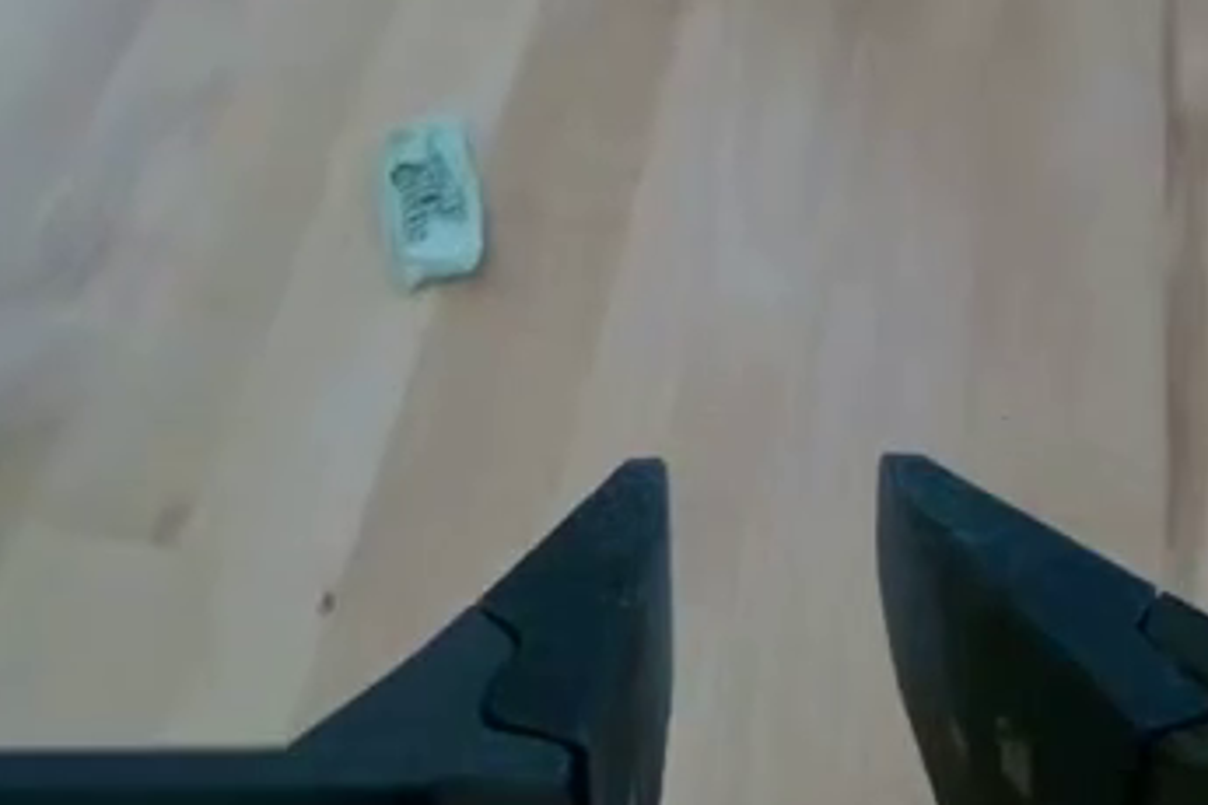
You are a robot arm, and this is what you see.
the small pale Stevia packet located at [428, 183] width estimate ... 1.1 inches
